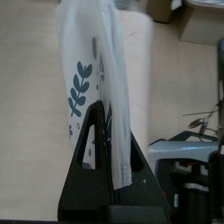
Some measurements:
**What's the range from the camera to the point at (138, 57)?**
That's 332 mm.

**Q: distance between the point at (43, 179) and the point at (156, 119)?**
I get 1054 mm.

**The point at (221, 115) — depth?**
About 528 mm.

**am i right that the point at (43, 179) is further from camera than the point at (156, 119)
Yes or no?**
No

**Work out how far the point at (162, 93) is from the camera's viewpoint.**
1325 mm, roughly.

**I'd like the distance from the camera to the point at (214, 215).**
It's roughly 482 mm from the lens.

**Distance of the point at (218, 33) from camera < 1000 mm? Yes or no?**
No

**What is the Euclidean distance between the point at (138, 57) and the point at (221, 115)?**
I get 310 mm.

